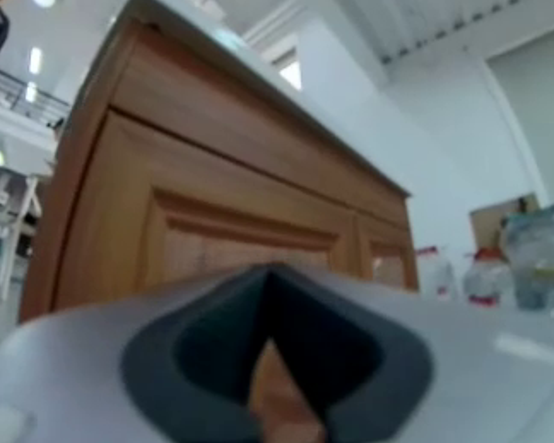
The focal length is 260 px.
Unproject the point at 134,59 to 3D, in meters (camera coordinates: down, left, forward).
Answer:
(-0.093, 0.088, 0.119)

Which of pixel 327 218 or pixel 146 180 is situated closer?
pixel 146 180

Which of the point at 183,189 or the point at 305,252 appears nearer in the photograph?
the point at 183,189

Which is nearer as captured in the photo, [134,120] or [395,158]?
[134,120]

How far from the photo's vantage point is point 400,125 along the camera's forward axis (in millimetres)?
2547

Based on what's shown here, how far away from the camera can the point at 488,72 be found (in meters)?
1.91

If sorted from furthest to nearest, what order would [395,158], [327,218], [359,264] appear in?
1. [395,158]
2. [359,264]
3. [327,218]

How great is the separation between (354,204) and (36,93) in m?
7.43

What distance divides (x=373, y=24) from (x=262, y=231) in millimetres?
2889

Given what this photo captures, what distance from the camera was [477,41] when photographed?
192.9 cm

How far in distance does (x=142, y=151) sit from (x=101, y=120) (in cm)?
2.8

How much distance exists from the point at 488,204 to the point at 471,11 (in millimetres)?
2025

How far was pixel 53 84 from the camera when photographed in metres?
4.42

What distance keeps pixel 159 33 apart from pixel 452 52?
3319 mm

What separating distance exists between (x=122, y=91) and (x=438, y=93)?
121.76 inches

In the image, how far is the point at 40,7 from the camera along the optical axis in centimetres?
352.2

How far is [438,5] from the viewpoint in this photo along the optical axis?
1737 mm

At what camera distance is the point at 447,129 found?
222.4 centimetres

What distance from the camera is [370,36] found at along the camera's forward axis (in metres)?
2.20

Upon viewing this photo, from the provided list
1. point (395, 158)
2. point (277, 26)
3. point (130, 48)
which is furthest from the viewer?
point (277, 26)

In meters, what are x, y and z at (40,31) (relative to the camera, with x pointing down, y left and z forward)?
(-4.303, 6.165, 3.777)

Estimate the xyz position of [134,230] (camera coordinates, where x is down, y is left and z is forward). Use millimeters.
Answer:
(7, 71, 122)

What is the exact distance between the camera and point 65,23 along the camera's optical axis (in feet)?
13.71
